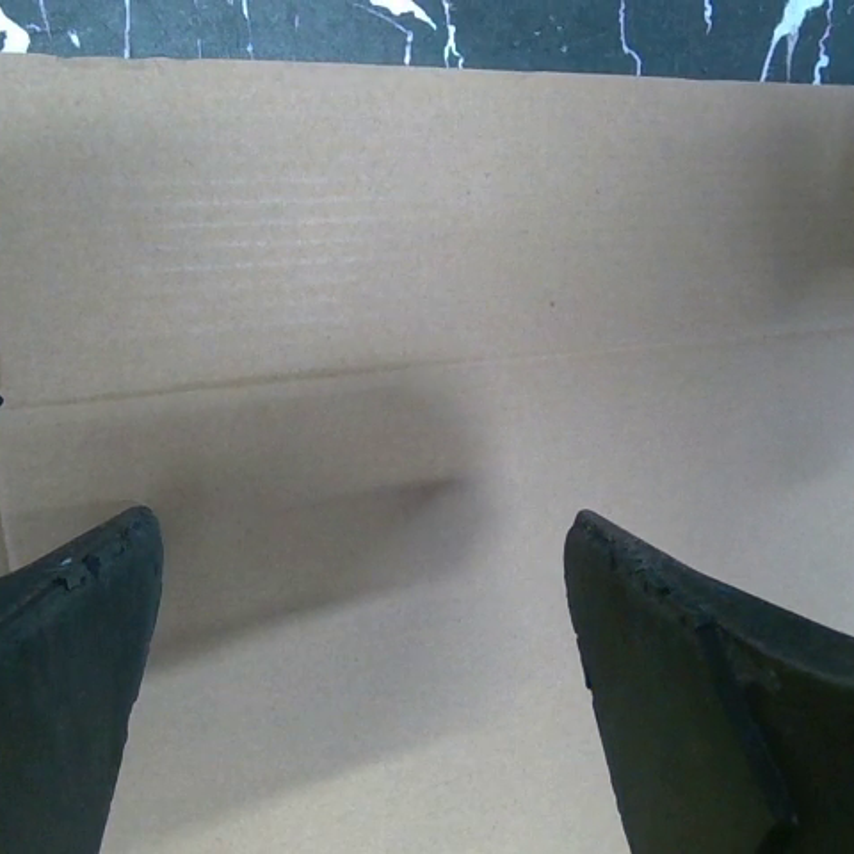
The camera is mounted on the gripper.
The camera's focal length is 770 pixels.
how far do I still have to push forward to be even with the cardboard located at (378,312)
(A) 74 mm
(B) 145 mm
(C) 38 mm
C
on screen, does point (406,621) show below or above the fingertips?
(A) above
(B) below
B
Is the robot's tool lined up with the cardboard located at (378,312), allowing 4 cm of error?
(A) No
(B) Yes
B
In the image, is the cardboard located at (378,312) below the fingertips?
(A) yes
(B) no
B
